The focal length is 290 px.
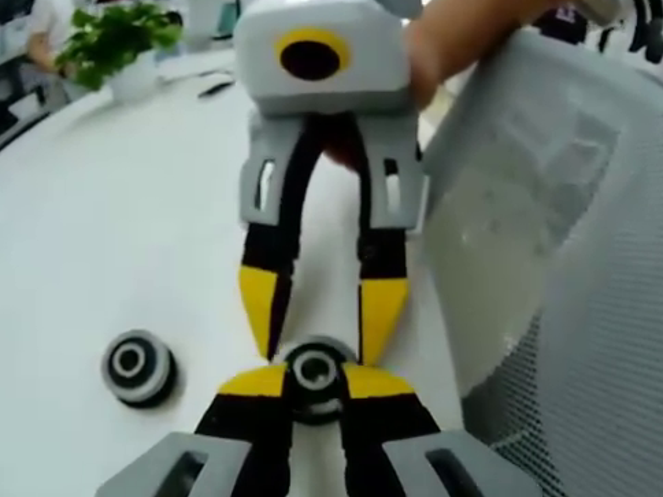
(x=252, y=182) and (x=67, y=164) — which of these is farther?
(x=67, y=164)

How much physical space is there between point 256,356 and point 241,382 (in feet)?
0.188

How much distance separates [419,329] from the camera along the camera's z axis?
165 millimetres

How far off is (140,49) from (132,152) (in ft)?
1.395

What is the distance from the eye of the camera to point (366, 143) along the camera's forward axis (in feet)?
0.436

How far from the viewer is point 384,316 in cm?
13.3

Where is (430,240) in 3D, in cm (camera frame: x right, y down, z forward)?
(8.6, -0.6, 24.3)

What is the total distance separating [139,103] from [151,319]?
660 millimetres

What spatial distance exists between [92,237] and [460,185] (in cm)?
33.5

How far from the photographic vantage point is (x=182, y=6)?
252.1 cm

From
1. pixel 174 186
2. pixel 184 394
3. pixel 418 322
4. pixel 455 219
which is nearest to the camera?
pixel 184 394

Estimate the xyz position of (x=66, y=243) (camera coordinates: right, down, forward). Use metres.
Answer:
(-0.251, 0.000, 0.193)

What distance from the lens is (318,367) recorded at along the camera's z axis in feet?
0.425

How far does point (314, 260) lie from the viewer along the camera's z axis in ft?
0.658

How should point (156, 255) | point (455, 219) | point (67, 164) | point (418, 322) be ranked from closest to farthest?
point (418, 322) < point (156, 255) < point (455, 219) < point (67, 164)

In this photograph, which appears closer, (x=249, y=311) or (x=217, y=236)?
(x=249, y=311)

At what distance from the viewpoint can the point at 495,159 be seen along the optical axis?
19.5cm

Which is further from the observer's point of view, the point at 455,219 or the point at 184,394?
the point at 455,219

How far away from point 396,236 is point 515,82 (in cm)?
16.9

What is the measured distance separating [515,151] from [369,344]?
16.8 centimetres

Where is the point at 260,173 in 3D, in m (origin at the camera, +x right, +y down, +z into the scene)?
(-0.036, -0.038, 0.143)

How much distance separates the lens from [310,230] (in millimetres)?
223

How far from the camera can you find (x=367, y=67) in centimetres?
8.8
